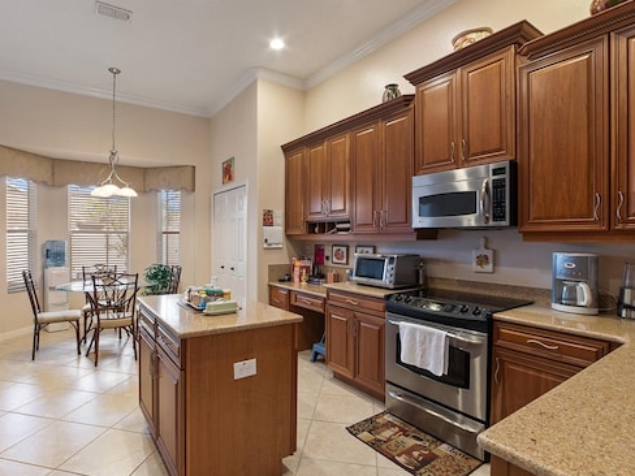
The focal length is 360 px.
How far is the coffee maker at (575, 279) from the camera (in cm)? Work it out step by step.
Edge pixels: (575, 252), (575, 313)
Physical span ≈ 36.9 cm
Span in pixels = 313 - 252 = 61 px
Depth = focal length × physical span / span in pixels = 360 × 36.9 / 61 = 217.8 cm
